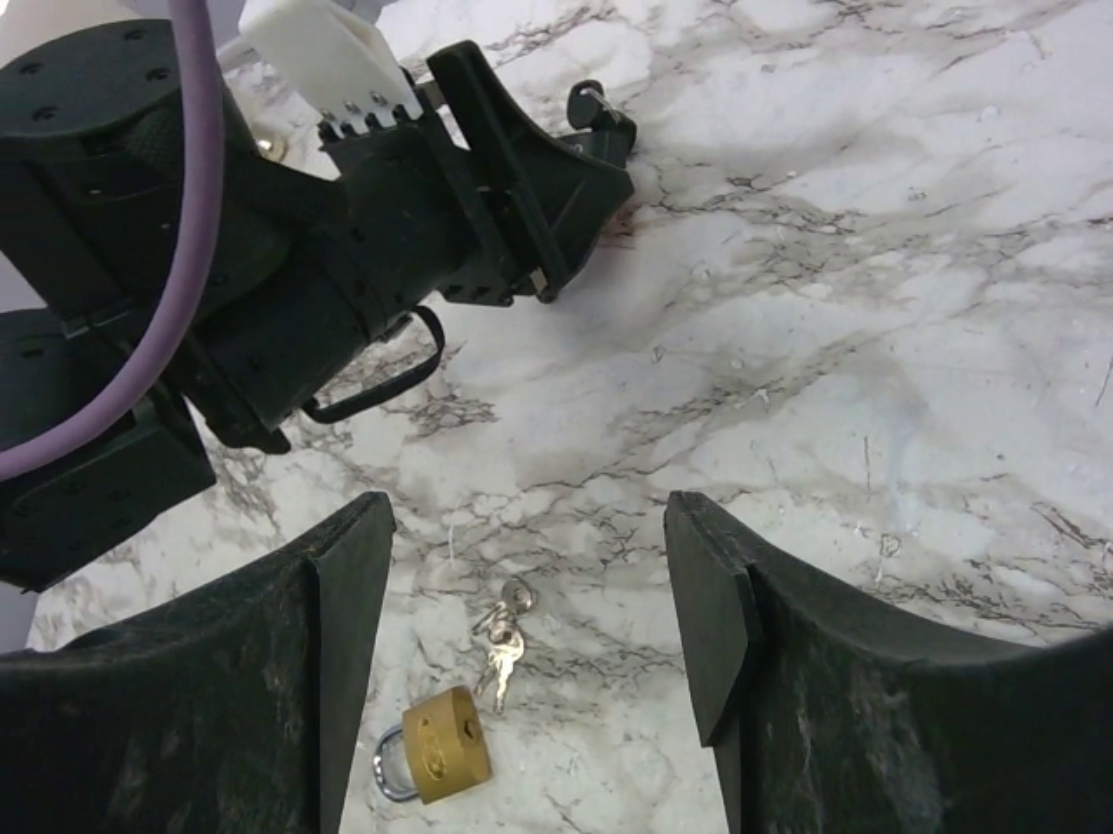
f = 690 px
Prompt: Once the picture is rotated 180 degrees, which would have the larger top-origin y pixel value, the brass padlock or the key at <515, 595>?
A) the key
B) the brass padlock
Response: A

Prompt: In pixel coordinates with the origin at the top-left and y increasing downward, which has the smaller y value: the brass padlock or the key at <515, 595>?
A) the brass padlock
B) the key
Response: B

